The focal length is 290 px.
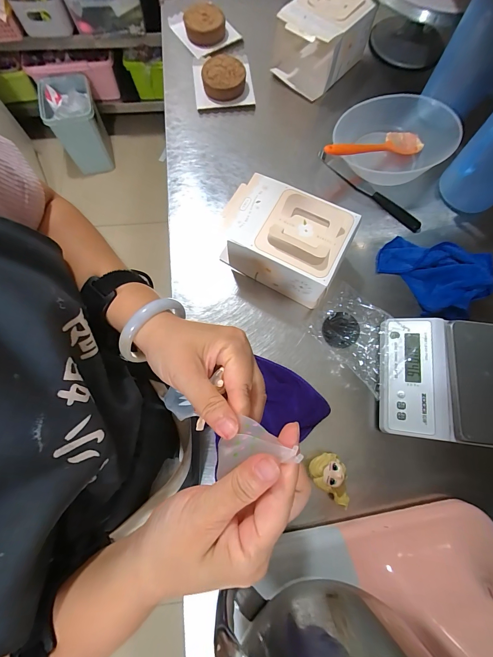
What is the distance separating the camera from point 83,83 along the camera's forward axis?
1.462 m

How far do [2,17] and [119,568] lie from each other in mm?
2061

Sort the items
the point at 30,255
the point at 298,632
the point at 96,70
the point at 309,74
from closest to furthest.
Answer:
the point at 30,255, the point at 298,632, the point at 309,74, the point at 96,70

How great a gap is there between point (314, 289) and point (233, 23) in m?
0.826

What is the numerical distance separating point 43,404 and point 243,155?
64.2 cm

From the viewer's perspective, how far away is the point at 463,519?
0.421 metres

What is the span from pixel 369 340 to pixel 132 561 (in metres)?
0.430

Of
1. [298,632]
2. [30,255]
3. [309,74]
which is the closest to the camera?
[30,255]

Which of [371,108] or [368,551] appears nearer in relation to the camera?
[368,551]

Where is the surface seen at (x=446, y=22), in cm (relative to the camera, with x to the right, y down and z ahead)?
(40.8, -62.4, 60.1)

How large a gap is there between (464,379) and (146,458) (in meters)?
0.470

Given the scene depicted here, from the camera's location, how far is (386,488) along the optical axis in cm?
48.1

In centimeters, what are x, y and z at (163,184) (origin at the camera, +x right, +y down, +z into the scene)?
(-52.0, -90.1, 184.2)

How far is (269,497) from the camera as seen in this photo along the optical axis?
0.553 ft

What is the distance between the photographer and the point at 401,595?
1.188 ft

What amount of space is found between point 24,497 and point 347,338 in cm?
44.2

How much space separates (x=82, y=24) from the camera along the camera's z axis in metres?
1.253

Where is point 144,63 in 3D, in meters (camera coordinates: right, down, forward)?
(-0.493, -1.278, 1.421)

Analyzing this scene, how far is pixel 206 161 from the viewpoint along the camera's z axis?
0.628m

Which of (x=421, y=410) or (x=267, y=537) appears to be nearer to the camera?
(x=267, y=537)

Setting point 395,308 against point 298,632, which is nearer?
point 298,632

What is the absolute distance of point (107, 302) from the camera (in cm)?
25.4

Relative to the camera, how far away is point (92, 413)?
21.5 cm
